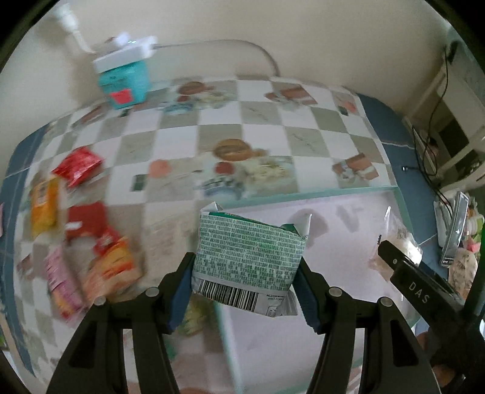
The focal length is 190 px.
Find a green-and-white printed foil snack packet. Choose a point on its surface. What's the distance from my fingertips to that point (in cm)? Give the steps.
Where the fingertips would meet: at (241, 256), depth ≈ 13.1 cm
Green-and-white printed foil snack packet: at (249, 258), depth ≈ 9.4 cm
Forward = object depth - fingertip depth = 9.4 - 13.1 = -3.7 cm
Right of the fingertips ≈ 0.4 cm
Down from the fingertips ≈ -0.9 cm
Straight-line distance = √(forward² + right² + down²) = √((-3.7)² + 0.4² + (-0.9)²) = 3.8 cm
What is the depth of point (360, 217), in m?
0.22
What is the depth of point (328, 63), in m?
0.28
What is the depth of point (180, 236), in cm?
18.4
